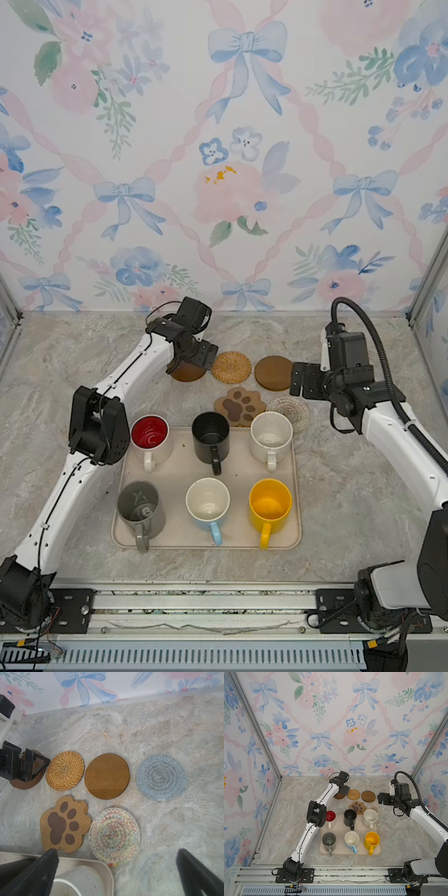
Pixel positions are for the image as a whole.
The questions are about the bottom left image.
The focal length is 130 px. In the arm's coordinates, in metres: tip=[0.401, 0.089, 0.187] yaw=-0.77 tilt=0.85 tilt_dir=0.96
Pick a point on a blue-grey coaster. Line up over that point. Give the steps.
Blue-grey coaster: at (161, 777)
Spot straight below the gripper: (130, 843)
Gap right in the picture ~ 0.074 m
Gap up in the picture ~ 0.125 m
Picture right, in the arm's axes = (cos(yaw), sin(yaw)) = (cos(-0.77), sin(-0.77)) = (0.718, -0.696)
Picture up, in the arm's axes = (-sin(yaw), cos(yaw)) = (0.696, 0.718)
Move = gap right * picture right + gap up * picture up = 0.074 * (0.718, -0.696) + 0.125 * (0.696, 0.718) = (0.140, 0.038) m
Target = tip + move = (0.401, 0.089) + (0.140, 0.038) = (0.541, 0.127) m
Length of the move = sqrt(0.140**2 + 0.038**2) = 0.145 m
Lined up before moving (within 0.02 m)? 0.145 >= 0.02, so no
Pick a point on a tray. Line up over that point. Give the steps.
Tray: at (73, 860)
Spot straight below the gripper: (130, 843)
Gap right in the picture ~ -0.117 m
Gap up in the picture ~ -0.030 m
Picture right, in the arm's axes = (cos(yaw), sin(yaw)) = (cos(-0.77), sin(-0.77)) = (0.718, -0.696)
Picture up, in the arm's axes = (-sin(yaw), cos(yaw)) = (0.696, 0.718)
Move = gap right * picture right + gap up * picture up = -0.117 * (0.718, -0.696) + (-0.030) * (0.696, 0.718) = (-0.105, 0.060) m
Target = tip + move = (0.401, 0.089) + (-0.105, 0.060) = (0.296, 0.149) m
Length of the move = sqrt((-0.105)**2 + 0.060**2) = 0.121 m
Lined up before moving (within 0.02 m)? 0.121 >= 0.02, so no
